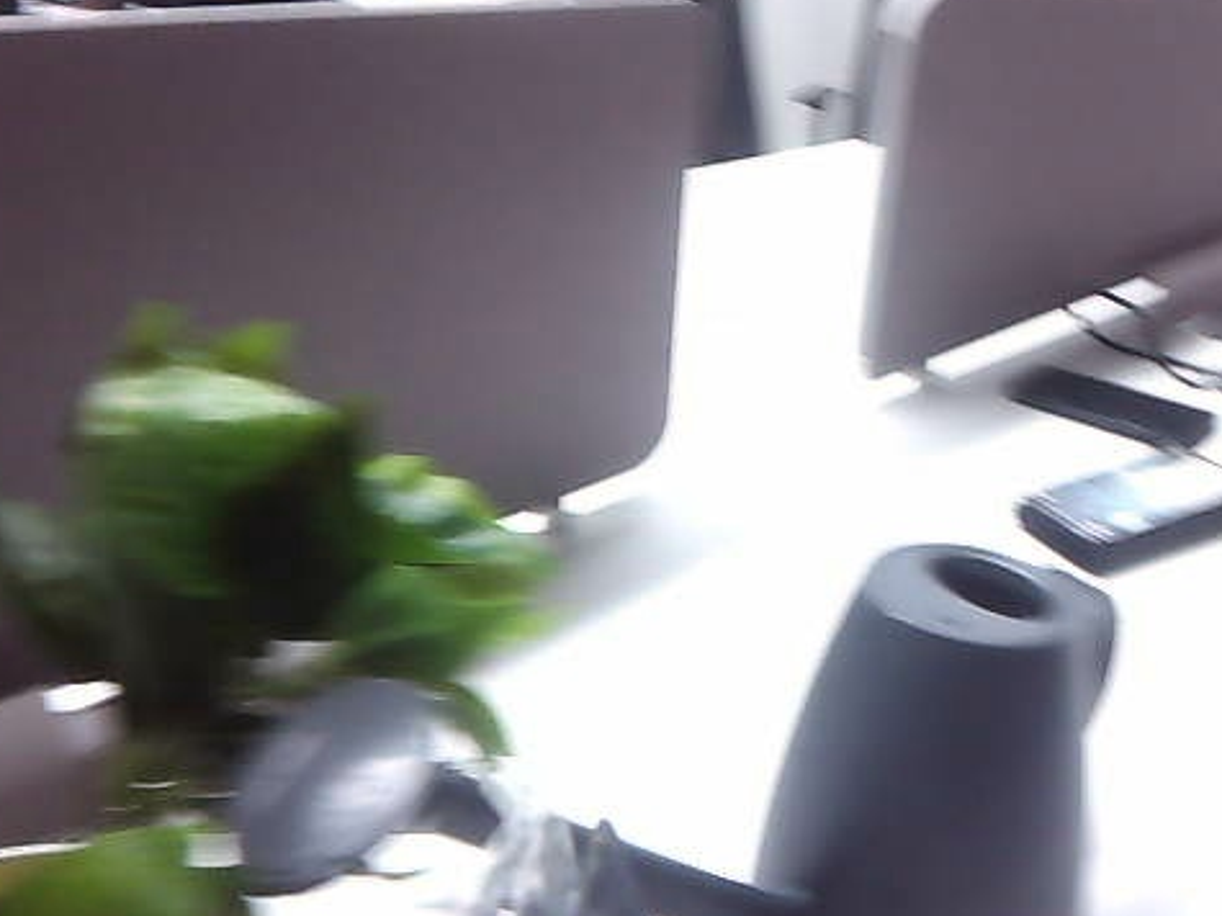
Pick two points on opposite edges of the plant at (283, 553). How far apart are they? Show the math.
Physical span ~ 9.5 cm
Endpoints: (132, 727), (368, 458)
Span in pixels = sqrt((368 - 132)**2 + (727 - 458)**2) = 358 px
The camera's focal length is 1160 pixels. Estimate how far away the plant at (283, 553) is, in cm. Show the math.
Distance = focal length * physical span / span in pixels = 1160 * 9.5 / 358 = 30.8 cm
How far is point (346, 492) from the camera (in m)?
0.326
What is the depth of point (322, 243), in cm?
58.8
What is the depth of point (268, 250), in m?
0.570
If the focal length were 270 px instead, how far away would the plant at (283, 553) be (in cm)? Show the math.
Distance = focal length * physical span / span in pixels = 270 * 9.5 / 358 = 7.2 cm
